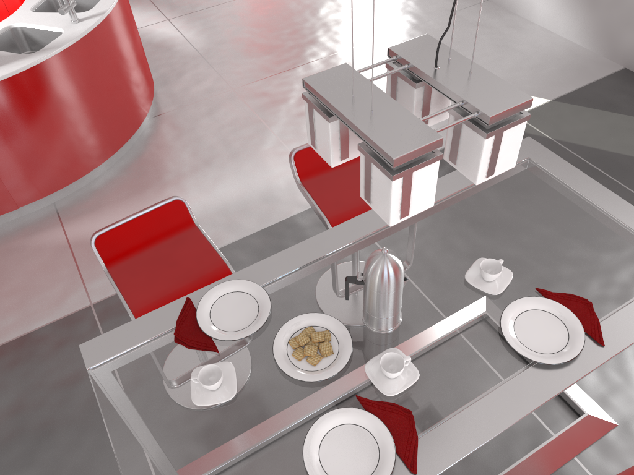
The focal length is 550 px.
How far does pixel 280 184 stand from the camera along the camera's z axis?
11.4 feet

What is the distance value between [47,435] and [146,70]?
2614 millimetres

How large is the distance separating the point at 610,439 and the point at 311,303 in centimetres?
154

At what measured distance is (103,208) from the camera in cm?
343

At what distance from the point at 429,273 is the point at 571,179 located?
67cm

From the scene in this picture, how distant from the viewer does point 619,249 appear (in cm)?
166

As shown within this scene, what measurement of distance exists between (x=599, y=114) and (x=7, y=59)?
147 inches

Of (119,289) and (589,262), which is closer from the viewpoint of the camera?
(589,262)

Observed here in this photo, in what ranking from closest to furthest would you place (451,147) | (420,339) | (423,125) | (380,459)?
(423,125)
(451,147)
(380,459)
(420,339)

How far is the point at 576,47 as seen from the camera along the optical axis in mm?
4422

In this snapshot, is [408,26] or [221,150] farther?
[408,26]

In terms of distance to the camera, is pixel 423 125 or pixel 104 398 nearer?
pixel 423 125

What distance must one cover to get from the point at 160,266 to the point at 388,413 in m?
1.10

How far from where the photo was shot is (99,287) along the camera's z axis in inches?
117

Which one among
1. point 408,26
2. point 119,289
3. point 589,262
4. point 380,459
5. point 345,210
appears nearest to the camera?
point 380,459

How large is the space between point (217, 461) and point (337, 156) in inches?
30.2

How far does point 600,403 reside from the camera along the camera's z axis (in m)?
2.37

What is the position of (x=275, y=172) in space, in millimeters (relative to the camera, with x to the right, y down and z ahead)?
(-267, -420, 3563)

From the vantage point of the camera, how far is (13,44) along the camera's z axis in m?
3.34

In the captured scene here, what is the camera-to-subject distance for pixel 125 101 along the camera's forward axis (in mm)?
3635

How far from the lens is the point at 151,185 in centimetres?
355

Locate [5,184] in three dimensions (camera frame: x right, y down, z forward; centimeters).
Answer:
(-182, -31, 320)

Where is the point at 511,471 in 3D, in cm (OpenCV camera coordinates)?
(76, 92, 215)
